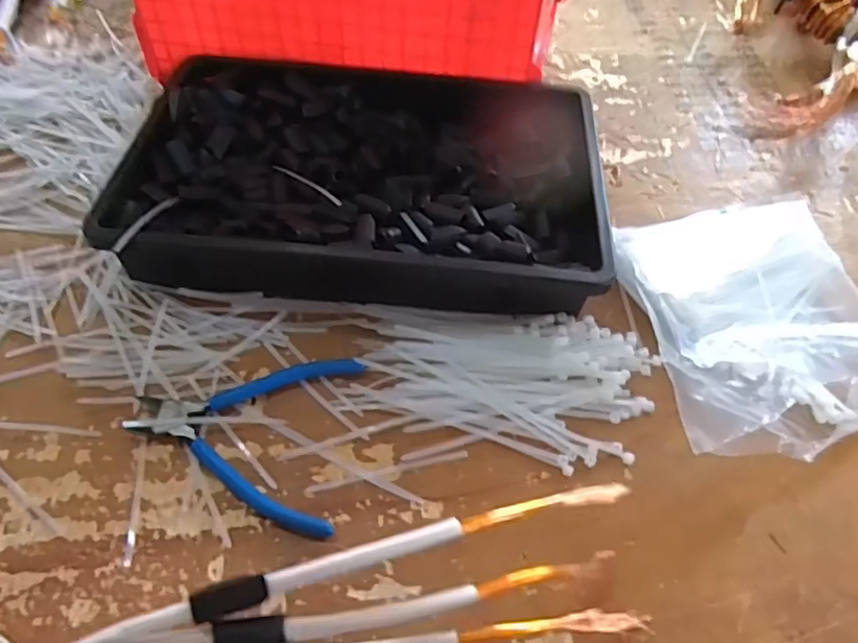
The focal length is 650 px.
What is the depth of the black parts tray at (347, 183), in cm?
54.5
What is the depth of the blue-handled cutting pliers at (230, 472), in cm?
41.6
